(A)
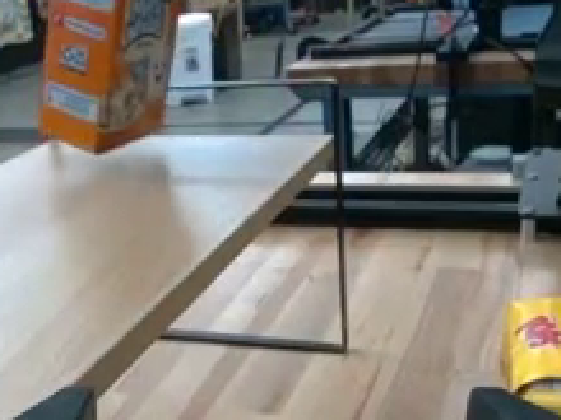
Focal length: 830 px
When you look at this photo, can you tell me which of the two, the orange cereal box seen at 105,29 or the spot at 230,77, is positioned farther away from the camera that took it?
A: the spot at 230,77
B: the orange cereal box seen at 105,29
A
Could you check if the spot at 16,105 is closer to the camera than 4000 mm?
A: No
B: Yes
A
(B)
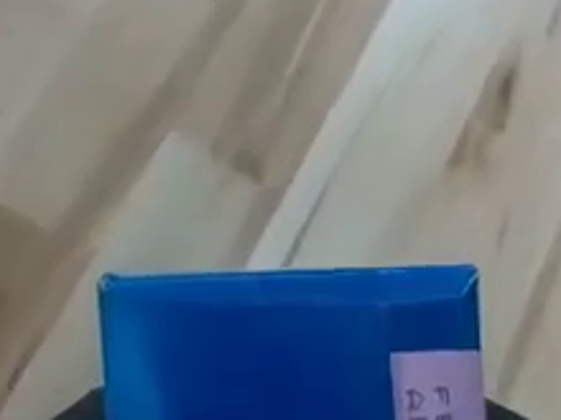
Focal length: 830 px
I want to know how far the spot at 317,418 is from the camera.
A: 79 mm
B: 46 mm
A
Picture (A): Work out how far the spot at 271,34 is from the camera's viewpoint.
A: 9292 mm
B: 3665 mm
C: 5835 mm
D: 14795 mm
C
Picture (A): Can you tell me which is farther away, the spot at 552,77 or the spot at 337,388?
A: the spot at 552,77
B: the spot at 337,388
A
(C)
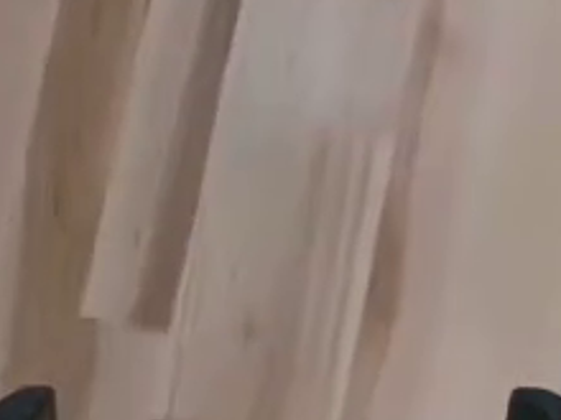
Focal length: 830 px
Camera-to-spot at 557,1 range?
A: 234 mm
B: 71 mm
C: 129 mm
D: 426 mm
D
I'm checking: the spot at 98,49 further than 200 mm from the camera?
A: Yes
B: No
A
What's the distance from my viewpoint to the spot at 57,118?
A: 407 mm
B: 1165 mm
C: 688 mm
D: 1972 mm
A
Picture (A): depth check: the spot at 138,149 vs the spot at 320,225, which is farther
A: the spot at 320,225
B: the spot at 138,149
A
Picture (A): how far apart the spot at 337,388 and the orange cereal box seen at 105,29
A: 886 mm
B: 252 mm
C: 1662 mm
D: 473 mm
B
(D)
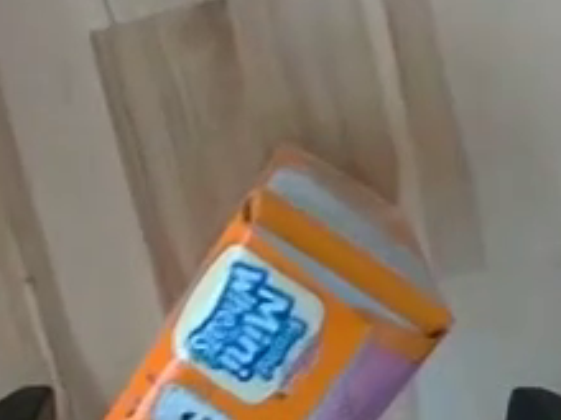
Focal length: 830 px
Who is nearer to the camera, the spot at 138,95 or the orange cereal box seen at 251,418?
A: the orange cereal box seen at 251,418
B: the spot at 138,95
A
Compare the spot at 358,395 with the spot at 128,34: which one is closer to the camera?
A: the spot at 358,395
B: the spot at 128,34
A
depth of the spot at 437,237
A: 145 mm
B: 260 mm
B
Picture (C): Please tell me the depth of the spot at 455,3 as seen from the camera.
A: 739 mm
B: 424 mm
B
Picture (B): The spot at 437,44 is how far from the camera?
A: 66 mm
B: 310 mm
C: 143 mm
B
